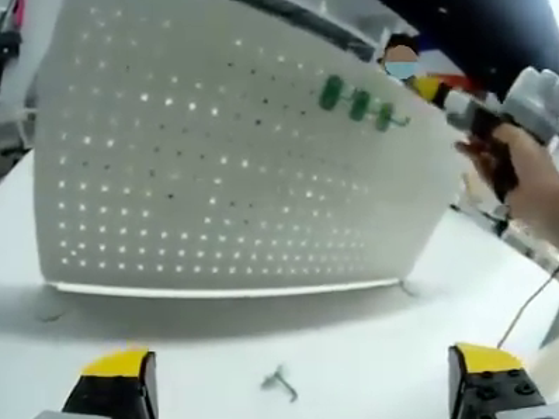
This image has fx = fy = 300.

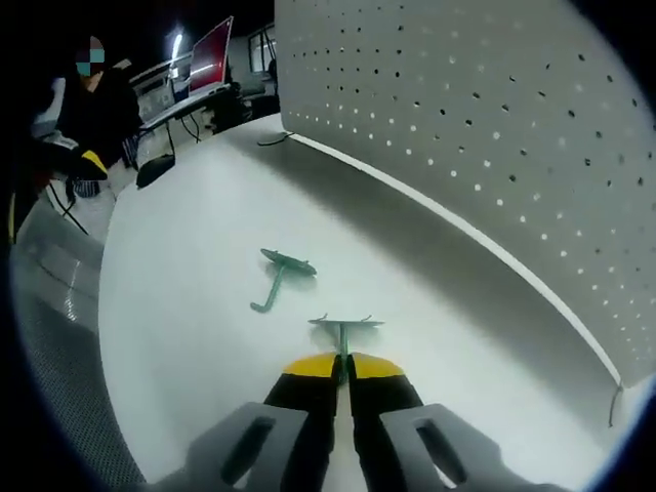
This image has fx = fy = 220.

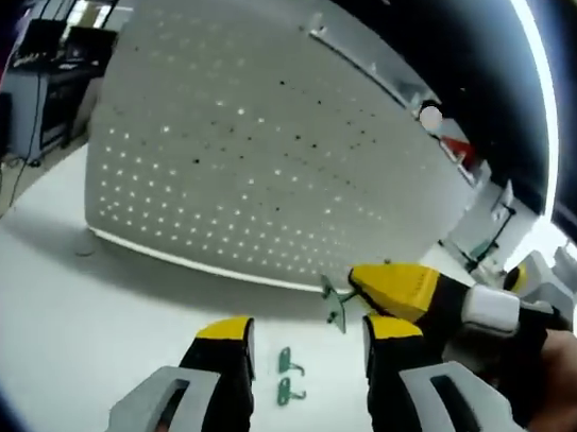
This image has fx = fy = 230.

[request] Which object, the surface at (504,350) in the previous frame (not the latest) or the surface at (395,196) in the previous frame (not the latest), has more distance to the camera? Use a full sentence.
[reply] Comparing how far the surface at (504,350) in the previous frame (not the latest) and the surface at (395,196) in the previous frame (not the latest) are from the camera, the farther is the surface at (395,196) in the previous frame (not the latest).
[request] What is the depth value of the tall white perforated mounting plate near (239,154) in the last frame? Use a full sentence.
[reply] The distance from the camera to the tall white perforated mounting plate near (239,154) in the last frame is 268 millimetres.
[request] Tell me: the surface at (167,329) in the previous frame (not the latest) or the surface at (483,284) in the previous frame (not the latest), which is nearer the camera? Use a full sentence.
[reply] In the comparison between the surface at (167,329) in the previous frame (not the latest) and the surface at (483,284) in the previous frame (not the latest), the closer to the camera is the surface at (167,329) in the previous frame (not the latest).
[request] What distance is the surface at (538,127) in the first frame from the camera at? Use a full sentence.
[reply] The z-distance from the camera to the surface at (538,127) in the first frame is 194 millimetres.
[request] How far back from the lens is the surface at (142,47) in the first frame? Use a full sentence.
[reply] The depth of the surface at (142,47) in the first frame is 235 millimetres.
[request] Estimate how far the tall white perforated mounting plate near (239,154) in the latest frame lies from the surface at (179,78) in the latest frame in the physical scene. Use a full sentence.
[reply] distance from the surface at (179,78) in the latest frame to the tall white perforated mounting plate near (239,154) in the latest frame is roughly 123 millimetres
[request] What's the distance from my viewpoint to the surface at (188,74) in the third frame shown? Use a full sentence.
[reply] From where the picture was taken, the surface at (188,74) in the third frame shown is about 198 millimetres away.
